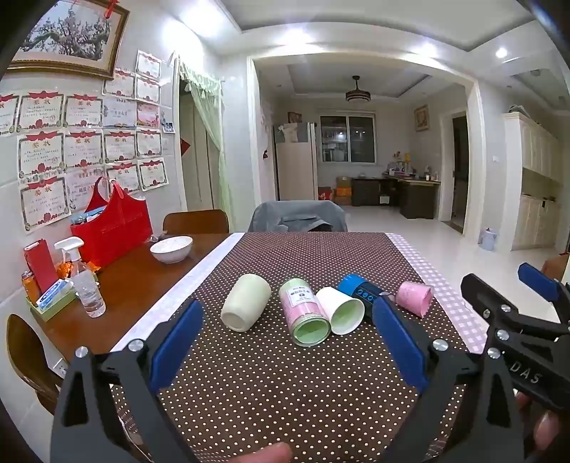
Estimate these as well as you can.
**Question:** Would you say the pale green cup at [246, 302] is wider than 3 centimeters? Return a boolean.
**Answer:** True

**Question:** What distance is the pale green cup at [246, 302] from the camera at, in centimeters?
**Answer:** 37.7 centimeters

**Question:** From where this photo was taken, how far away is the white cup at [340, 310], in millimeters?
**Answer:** 373 millimeters

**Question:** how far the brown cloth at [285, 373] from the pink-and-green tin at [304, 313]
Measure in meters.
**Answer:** 0.103 meters

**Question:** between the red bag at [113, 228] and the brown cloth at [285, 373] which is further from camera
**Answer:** The red bag

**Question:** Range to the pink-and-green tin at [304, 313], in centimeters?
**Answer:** 33.9 centimeters

